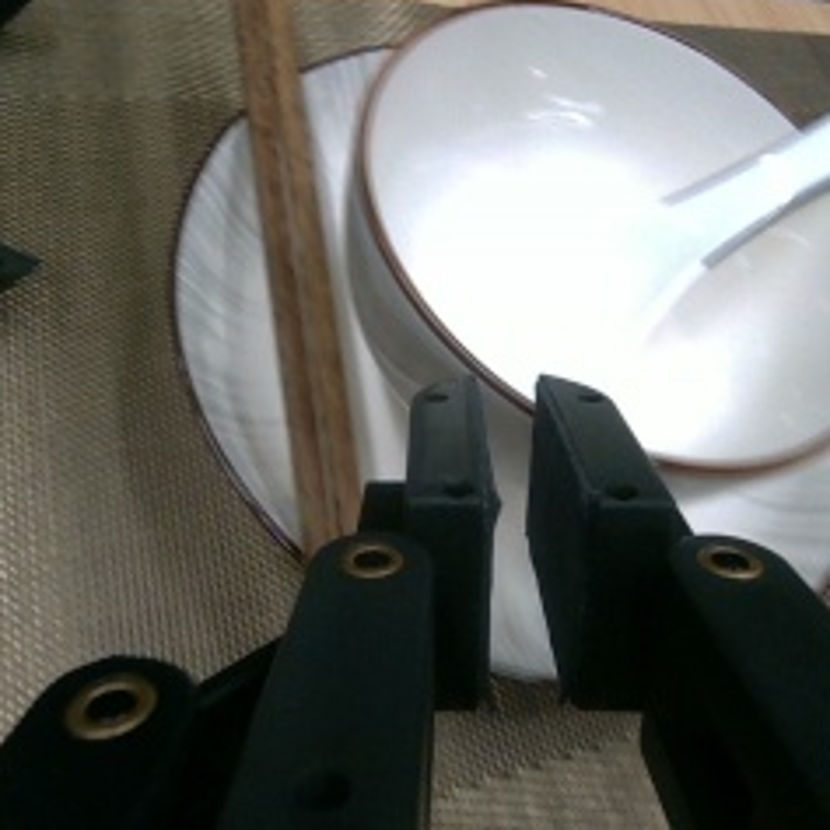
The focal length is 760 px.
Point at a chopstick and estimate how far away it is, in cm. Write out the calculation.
Location: (309, 348)
Endpoints: (270, 271), (326, 264)
Size in pixels = √((326 - 270)² + (271 - 264)²) = 56 px
Actual size ≈ 1.2 cm
Distance = focal length × actual size / size in pixels = 760 × 1.2 / 56 = 16.3 cm
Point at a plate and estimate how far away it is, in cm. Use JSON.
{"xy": [789, 506], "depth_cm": 19.3}
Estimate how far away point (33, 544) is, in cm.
16.2
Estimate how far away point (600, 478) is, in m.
0.08
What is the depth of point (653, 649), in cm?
7.6
